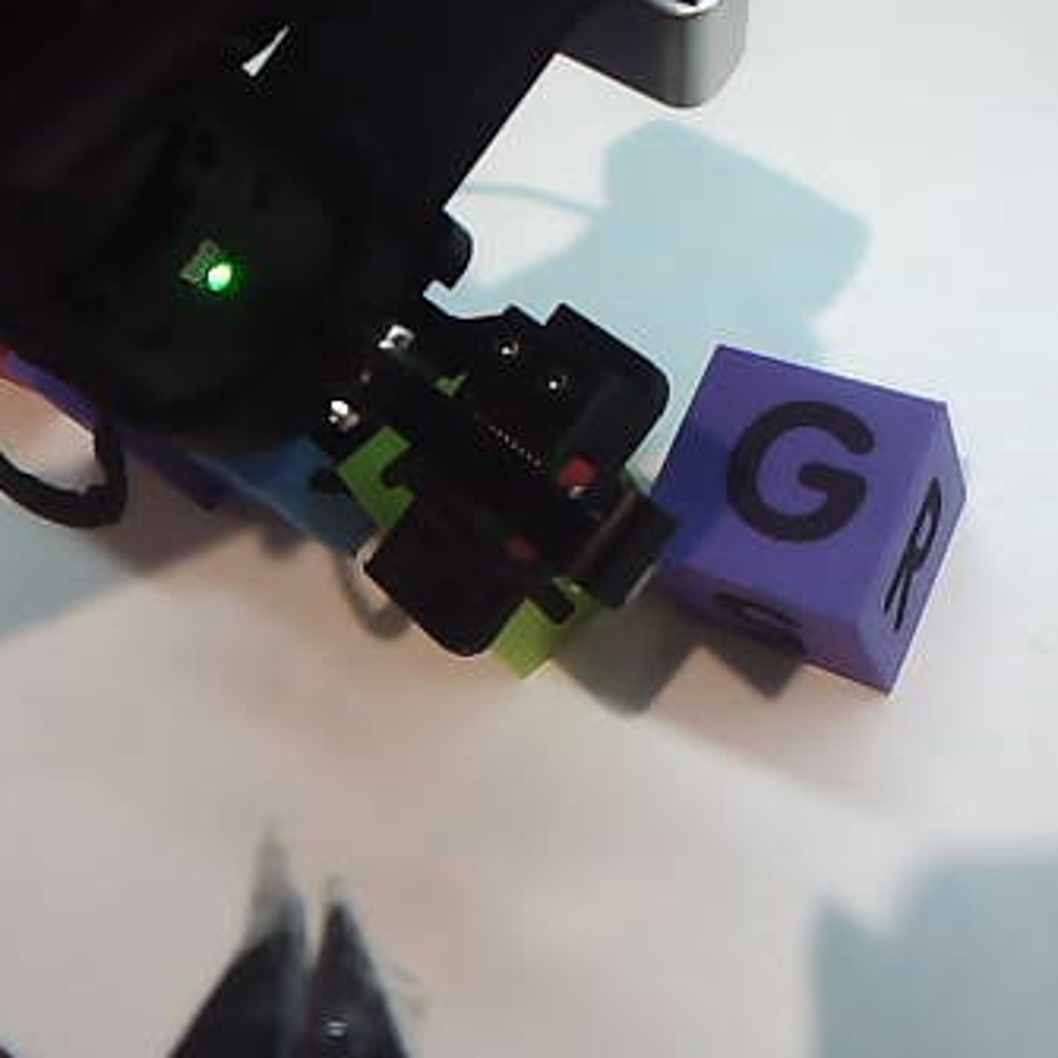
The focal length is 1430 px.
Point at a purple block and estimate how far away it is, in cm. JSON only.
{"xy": [813, 484], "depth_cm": 29.2}
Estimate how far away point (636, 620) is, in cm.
34.6
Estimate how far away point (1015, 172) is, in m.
0.363
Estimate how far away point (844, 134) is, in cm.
38.7
